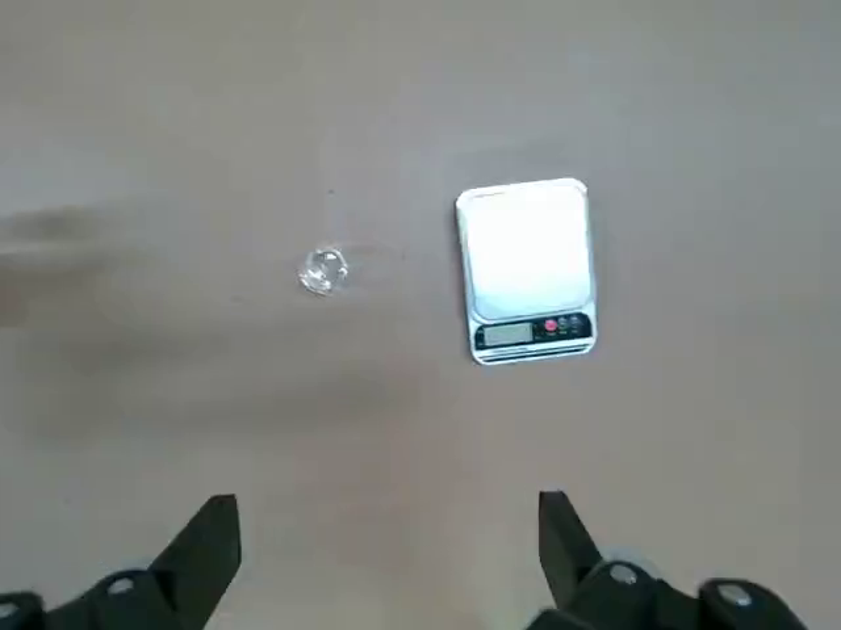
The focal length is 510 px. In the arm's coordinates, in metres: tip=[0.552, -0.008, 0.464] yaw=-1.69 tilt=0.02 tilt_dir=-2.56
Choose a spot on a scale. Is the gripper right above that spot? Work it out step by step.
Scale: pixel (523, 232)
Going straight down, the gripper lands at: (410, 312)
Offset right in the picture ~ 0.126 m
Offset up in the picture ~ 0.091 m
Picture right, in the arm's axes = (cos(yaw), sin(yaw)) = (cos(-1.69), sin(-1.69)) = (-0.119, -0.993)
Picture up, in the arm's axes = (-sin(yaw), cos(yaw)) = (0.993, -0.119)
Move = offset right * picture right + offset up * picture up = 0.126 * (-0.119, -0.993) + 0.091 * (0.993, -0.119) = (0.075, -0.136) m
Goal = tip + move = (0.552, -0.008) + (0.075, -0.136) = (0.627, -0.144) m
Distance to move = sqrt(0.075**2 + (-0.136)**2) = 0.155 m
Lined up (within 0.02 m)? 0.155 >= 0.02, so no
